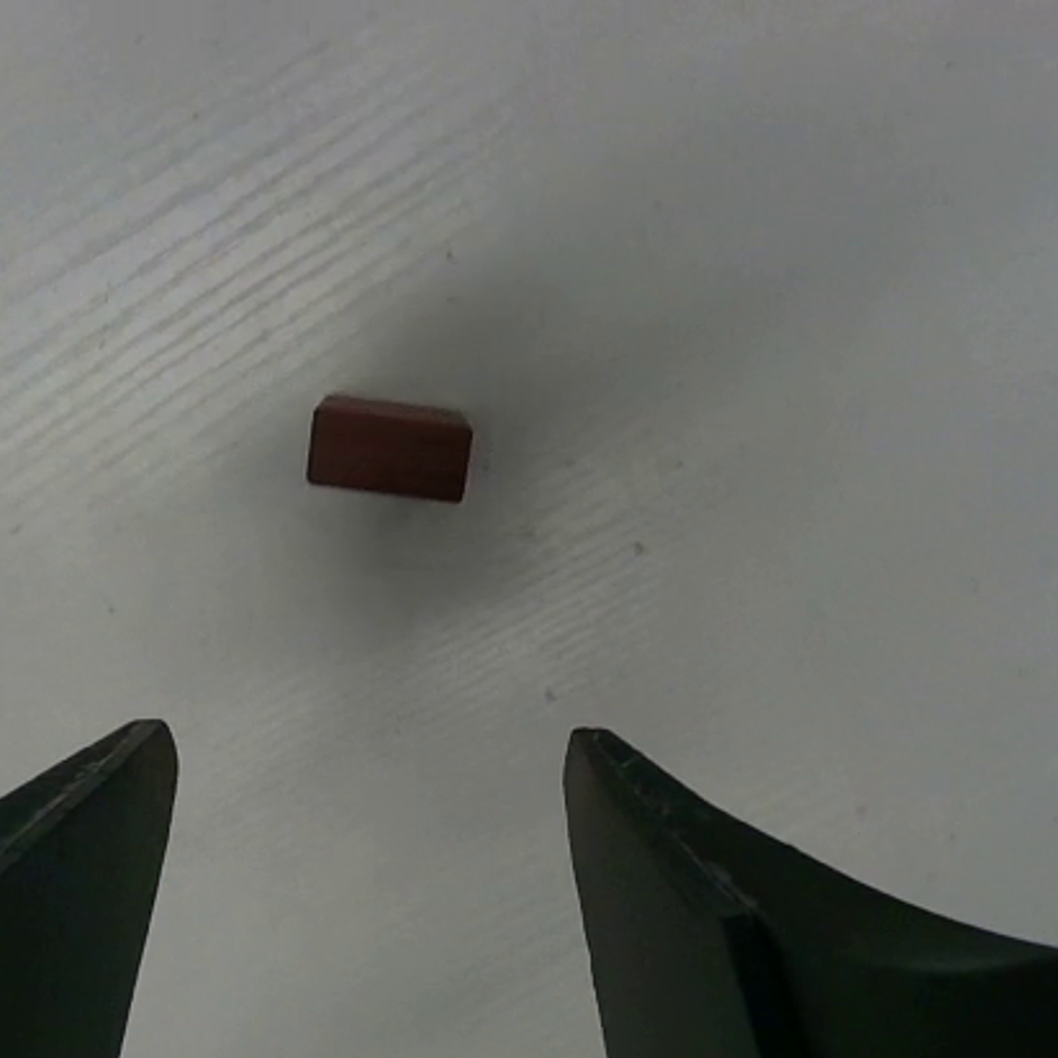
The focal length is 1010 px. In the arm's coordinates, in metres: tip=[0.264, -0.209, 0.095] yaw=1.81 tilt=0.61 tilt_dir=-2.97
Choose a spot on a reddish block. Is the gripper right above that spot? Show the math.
Reddish block: pixel (373, 448)
Where the gripper would land: (365, 613)
Offset right in the picture ~ 0.001 m
Offset up in the picture ~ 0.039 m
Picture right, in the arm's axes = (cos(yaw), sin(yaw)) = (cos(1.81), sin(1.81)) = (-0.237, 0.972)
Picture up, in the arm's axes = (-sin(yaw), cos(yaw)) = (-0.972, -0.237)
Move = offset right * picture right + offset up * picture up = 0.001 * (-0.237, 0.972) + 0.039 * (-0.972, -0.237) = (-0.038, -0.008) m
New position = tip + move = (0.264, -0.209) + (-0.038, -0.008) = (0.226, -0.217) m
Length of the move = sqrt((-0.038)**2 + (-0.008)**2) = 0.039 m
Lined up (within 0.02 m)? 0.039 >= 0.02, so no
